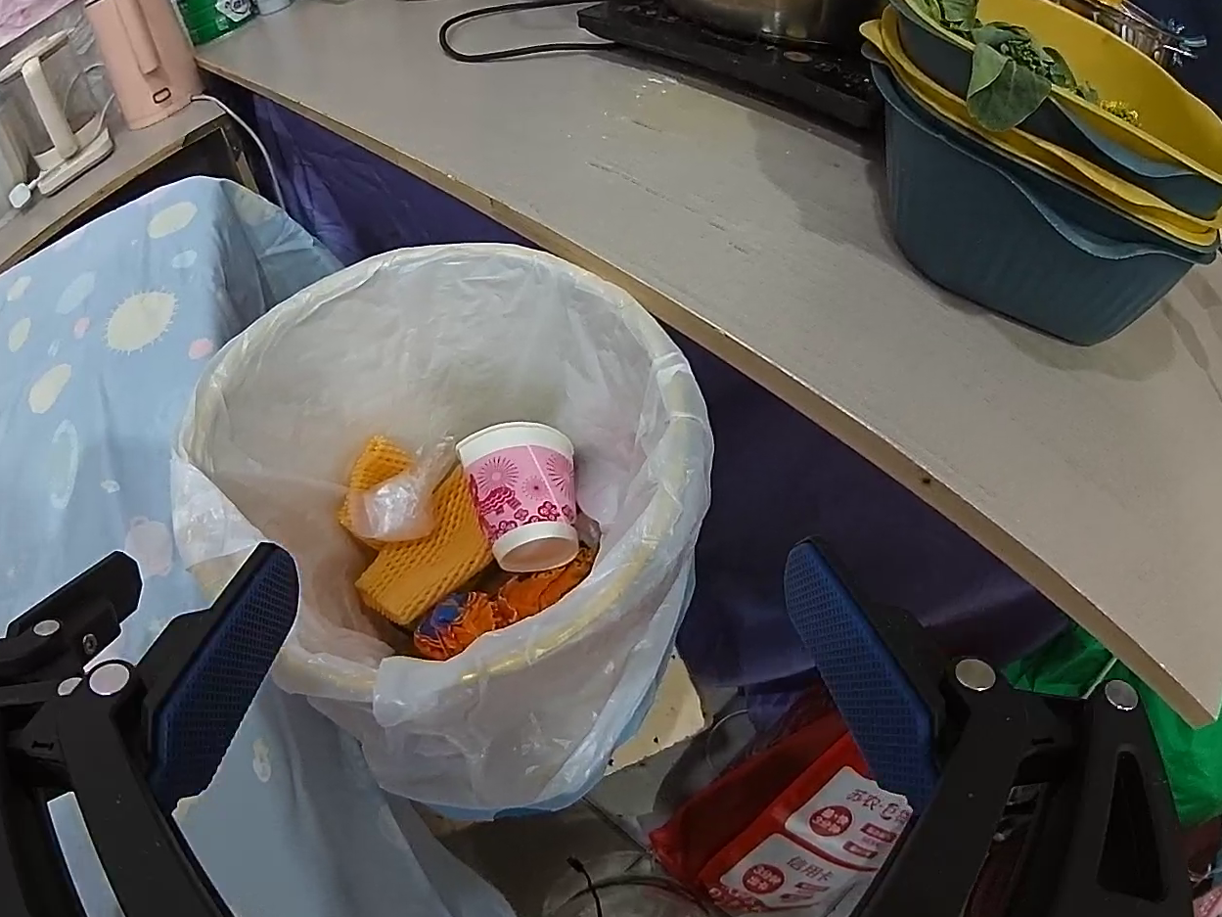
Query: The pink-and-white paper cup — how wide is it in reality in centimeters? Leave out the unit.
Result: 6.3
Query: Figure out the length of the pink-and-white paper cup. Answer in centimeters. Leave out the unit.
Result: 9.6
